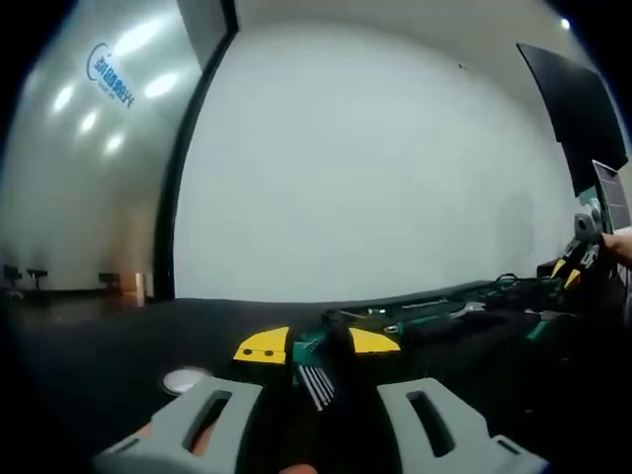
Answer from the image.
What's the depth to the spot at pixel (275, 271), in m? 0.625 metres
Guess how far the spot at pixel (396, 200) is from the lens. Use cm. 69.9 centimetres
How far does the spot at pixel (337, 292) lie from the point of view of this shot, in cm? 63.8 centimetres
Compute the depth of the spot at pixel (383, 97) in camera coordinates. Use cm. 76.0 centimetres
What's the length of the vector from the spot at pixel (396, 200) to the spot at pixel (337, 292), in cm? 37.5 centimetres
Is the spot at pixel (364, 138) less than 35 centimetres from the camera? no
